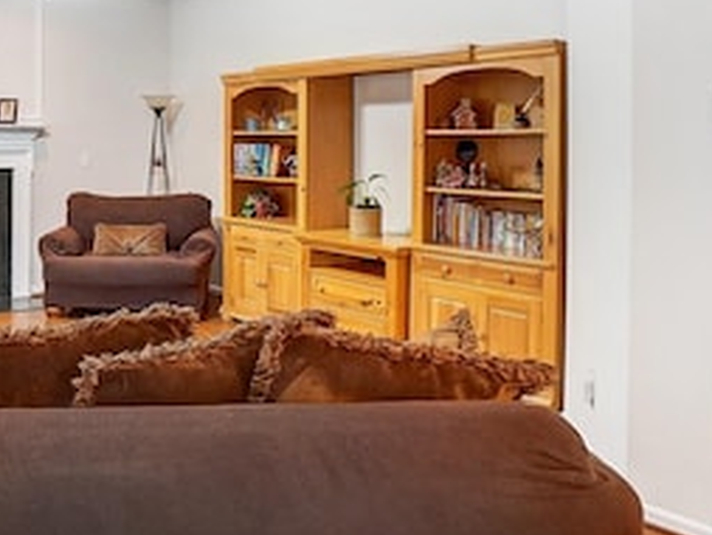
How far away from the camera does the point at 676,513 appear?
3.12m

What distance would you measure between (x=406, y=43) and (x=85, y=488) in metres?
4.40

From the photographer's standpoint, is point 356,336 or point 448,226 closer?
point 356,336

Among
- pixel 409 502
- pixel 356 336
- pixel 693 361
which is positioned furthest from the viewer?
pixel 693 361

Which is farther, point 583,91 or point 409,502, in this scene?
point 583,91

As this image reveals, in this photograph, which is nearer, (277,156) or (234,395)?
(234,395)

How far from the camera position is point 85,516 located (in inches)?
47.8

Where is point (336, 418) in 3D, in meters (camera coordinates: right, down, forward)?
(-0.04, 0.24, 1.41)

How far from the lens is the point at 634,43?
3.00 m

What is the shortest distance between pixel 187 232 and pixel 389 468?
4.98m

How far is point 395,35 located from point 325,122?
72cm

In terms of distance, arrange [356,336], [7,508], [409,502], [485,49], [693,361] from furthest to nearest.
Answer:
[485,49] > [693,361] > [356,336] > [409,502] > [7,508]

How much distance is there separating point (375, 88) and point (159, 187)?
96.3 inches

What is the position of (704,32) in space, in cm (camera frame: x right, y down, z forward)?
(110, -77, 284)

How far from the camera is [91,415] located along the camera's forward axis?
1282mm

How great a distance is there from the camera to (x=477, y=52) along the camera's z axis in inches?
172

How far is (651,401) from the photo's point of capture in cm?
312

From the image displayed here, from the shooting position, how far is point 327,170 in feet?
18.2

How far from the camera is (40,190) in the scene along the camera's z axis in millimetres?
6351

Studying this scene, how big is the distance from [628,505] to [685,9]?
6.26 feet

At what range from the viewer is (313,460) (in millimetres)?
1344

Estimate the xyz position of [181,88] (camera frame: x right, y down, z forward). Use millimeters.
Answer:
(-1502, -1530, 6884)

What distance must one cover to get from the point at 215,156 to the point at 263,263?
1289mm
